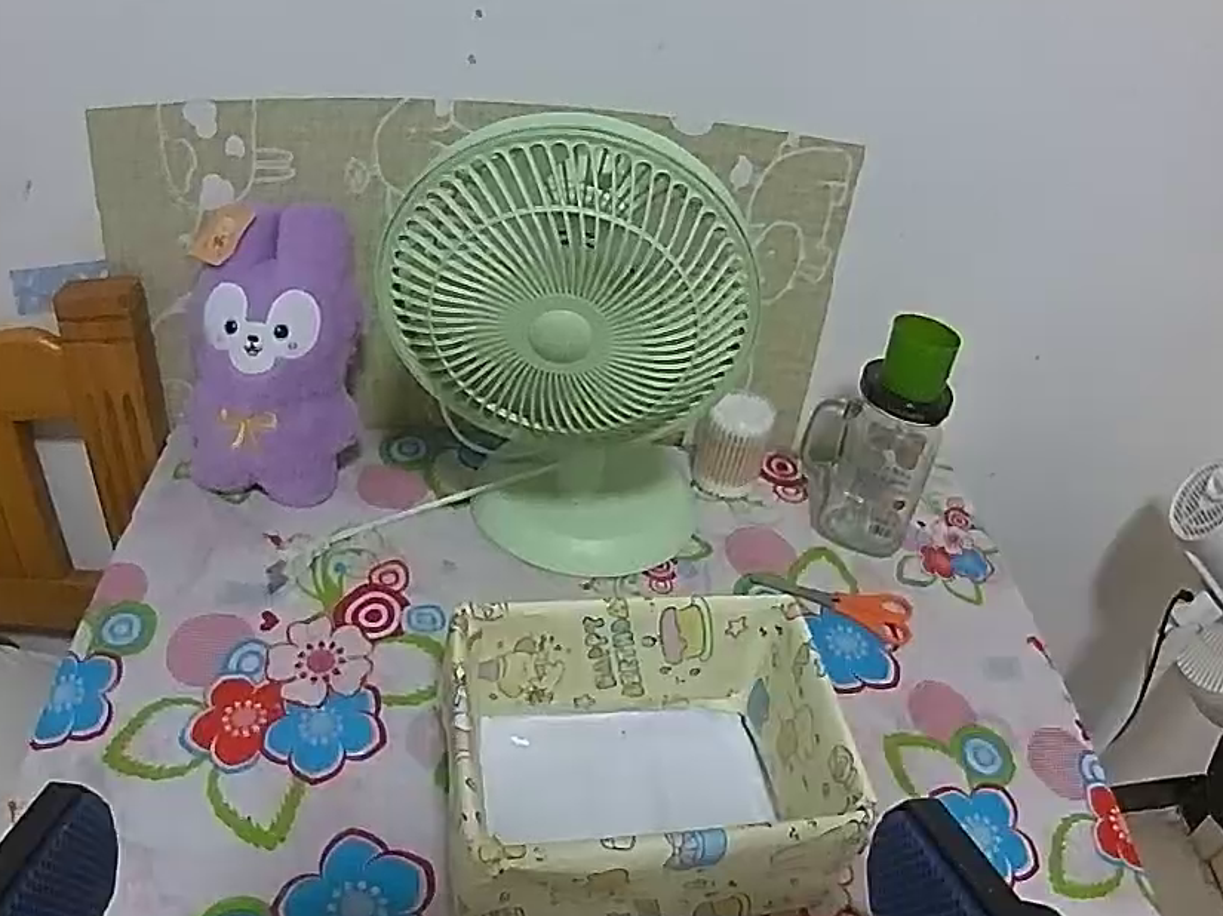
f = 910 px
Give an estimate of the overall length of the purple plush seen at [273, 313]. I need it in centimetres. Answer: Approximately 22.1cm
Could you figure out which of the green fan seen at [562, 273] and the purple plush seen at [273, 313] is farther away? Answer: The purple plush
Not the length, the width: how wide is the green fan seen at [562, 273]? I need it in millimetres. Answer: Approximately 212mm
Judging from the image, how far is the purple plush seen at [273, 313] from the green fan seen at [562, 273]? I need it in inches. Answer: Approximately 10.3in
